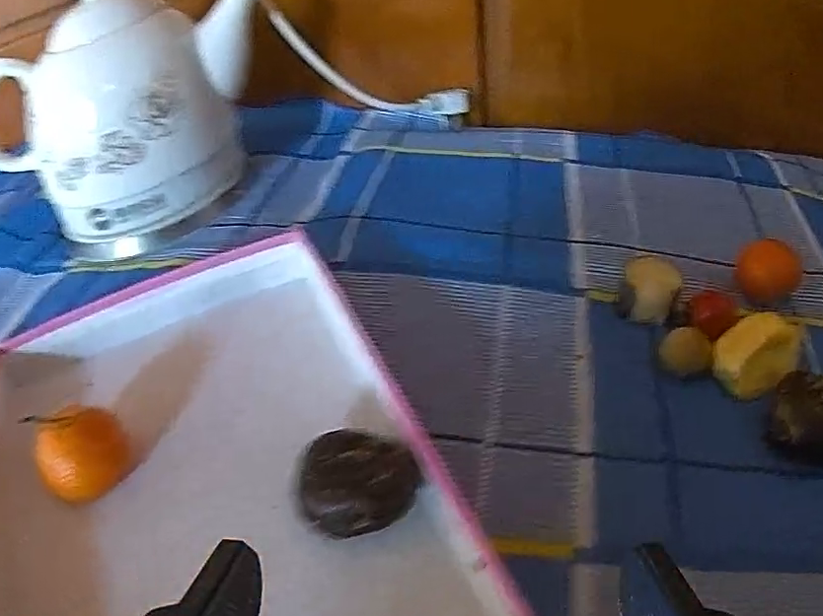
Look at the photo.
To place a cup beside the tangerine at (x=81, y=452) on the side away from the small red fruit at (x=712, y=311), should it go right or left of the tangerine at (x=81, y=452) in the image? -> left
Would shoving the white kettle rightward bring it closer to the middle of the picture? -> yes
Is the white kettle's pixel column index in the image lower than the small red fruit at (x=712, y=311)'s? -> yes
Looking from the camera, where would a wedge on the dark round fruit at (x=357, y=484) stop it from drifting sideways into the tangerine at (x=81, y=452), right or left? -> left
In a re-render with exponential distance fog, which would show weaker contrast, the white kettle or the dark round fruit at (x=357, y=484)? -> the white kettle
If the camera faces along -z, as in OpenGL, which would have the larger z coordinate, the tangerine at (x=81, y=452) or the white kettle? -> the tangerine
